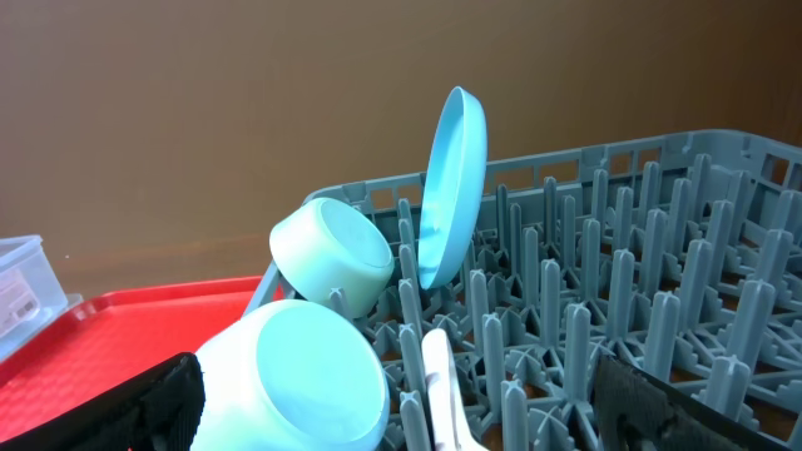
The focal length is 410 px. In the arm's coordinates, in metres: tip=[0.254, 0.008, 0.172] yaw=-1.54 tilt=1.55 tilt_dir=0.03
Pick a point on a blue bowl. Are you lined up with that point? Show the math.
Blue bowl: at (307, 375)
Where the gripper would land if it went straight down: below the picture
Gap right in the picture ~ -0.060 m
Gap up in the picture ~ 0.086 m
Picture right, in the arm's axes = (cos(yaw), sin(yaw)) = (cos(-1.54), sin(-1.54)) = (0.031, -1.000)
Picture up, in the arm's axes = (-sin(yaw), cos(yaw)) = (1.000, 0.031)
Move = gap right * picture right + gap up * picture up = -0.060 * (0.031, -1.000) + 0.086 * (1.000, 0.031) = (0.084, 0.063) m
New position = tip + move = (0.254, 0.008) + (0.084, 0.063) = (0.338, 0.071) m
Distance to move = sqrt(0.084**2 + 0.063**2) = 0.105 m
Lined up (within 0.02 m)? 0.105 >= 0.02, so no
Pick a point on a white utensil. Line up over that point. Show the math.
White utensil: at (437, 388)
Where the gripper would land if it went straight down: below the picture
Gap right in the picture ~ 0.005 m
Gap up in the picture ~ 0.119 m
Picture right, in the arm's axes = (cos(yaw), sin(yaw)) = (cos(-1.54), sin(-1.54)) = (0.031, -1.000)
Picture up, in the arm's axes = (-sin(yaw), cos(yaw)) = (1.000, 0.031)
Move = gap right * picture right + gap up * picture up = 0.005 * (0.031, -1.000) + 0.119 * (1.000, 0.031) = (0.119, -0.001) m
New position = tip + move = (0.254, 0.008) + (0.119, -0.001) = (0.373, 0.007) m
Distance to move = sqrt(0.119**2 + (-0.001)**2) = 0.119 m
Lined up to begin with (within 0.02 m)? 0.119 >= 0.02, so no
